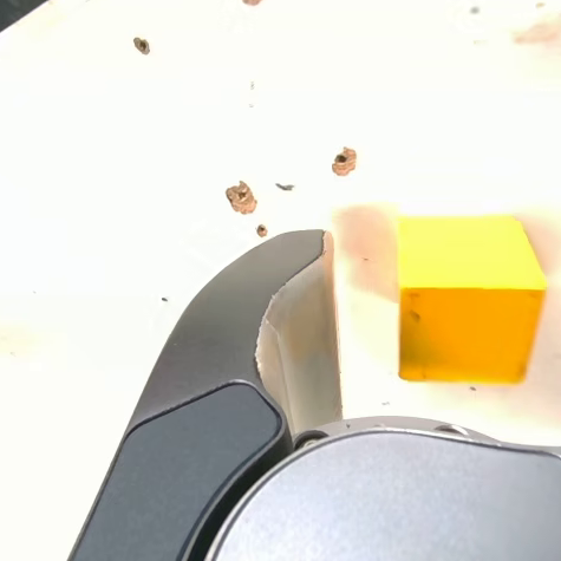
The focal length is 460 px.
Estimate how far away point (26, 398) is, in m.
0.26
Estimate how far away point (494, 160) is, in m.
0.14
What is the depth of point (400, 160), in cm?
14.9
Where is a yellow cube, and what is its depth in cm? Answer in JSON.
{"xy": [469, 272], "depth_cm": 13.3}
